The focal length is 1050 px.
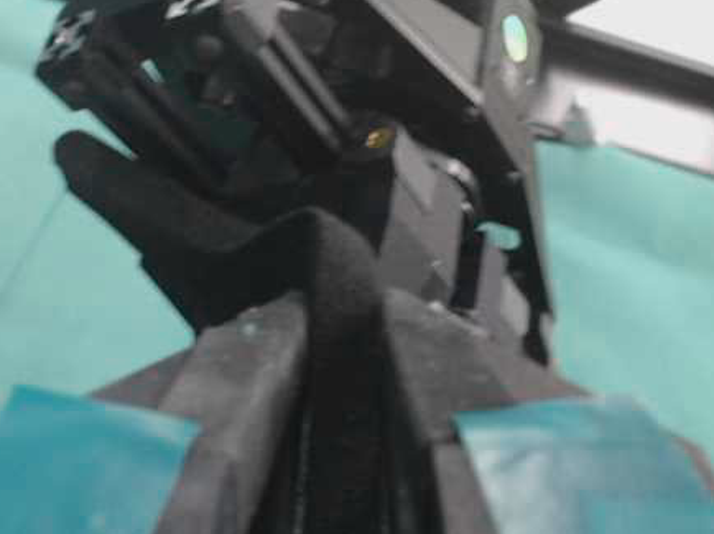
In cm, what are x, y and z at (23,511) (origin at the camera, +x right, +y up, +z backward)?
(-2.4, -1.8, -7.5)

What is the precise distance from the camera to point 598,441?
84 mm

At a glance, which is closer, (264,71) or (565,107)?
(264,71)

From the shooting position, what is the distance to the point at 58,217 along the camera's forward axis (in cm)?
50.4

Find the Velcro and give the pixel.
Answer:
(311, 298)

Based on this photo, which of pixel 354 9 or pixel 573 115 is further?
pixel 573 115

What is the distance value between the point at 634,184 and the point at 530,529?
61.4 centimetres

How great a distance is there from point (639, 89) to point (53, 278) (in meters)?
0.486

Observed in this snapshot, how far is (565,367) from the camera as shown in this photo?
0.525 m

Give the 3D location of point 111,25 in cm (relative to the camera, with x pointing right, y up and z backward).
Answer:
(-4.5, 4.4, -18.9)

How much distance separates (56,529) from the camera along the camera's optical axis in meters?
0.073

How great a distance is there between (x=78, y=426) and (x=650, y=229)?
1.927 ft

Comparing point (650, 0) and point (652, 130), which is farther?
point (650, 0)

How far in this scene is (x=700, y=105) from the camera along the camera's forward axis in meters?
0.791

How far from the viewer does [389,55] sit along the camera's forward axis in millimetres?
207

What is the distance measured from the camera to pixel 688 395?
1.757 ft

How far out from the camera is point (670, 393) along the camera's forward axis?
53.3 cm

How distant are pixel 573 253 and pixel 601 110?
0.607 feet
